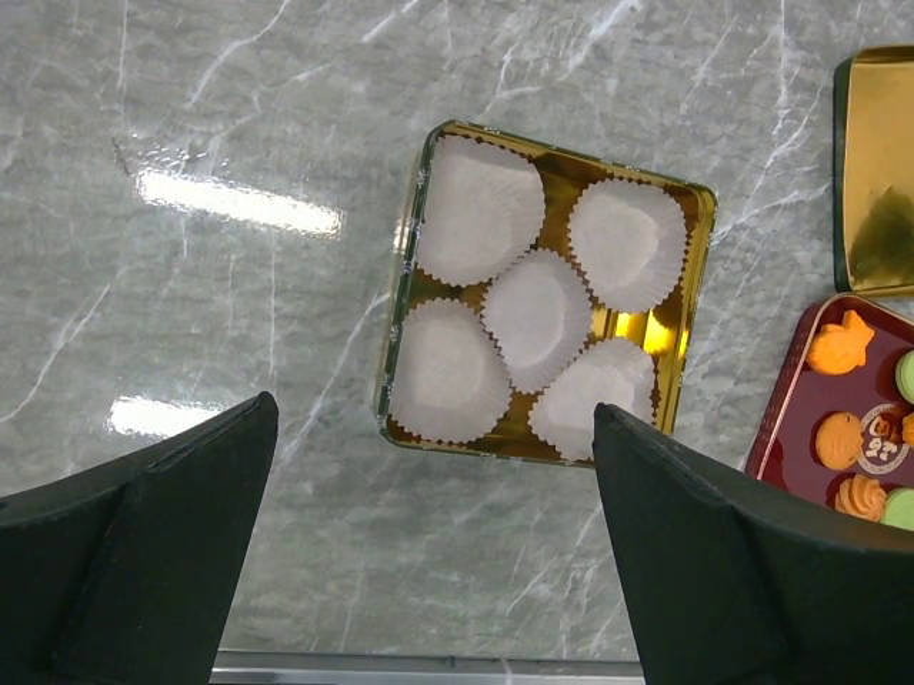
Would a gripper nudging the orange fish-shaped cookie straight to the image's vertical midline push it right or left?

left

Because of the tray at 807,396, which side of the frame is the safe lane, right or left?

left

Turn this picture through a full turn: is the orange fish-shaped cookie then on the right or left of it?

right

Does the right side of the frame lie nearer to the gold tin at 874,84 than the left side does?

yes

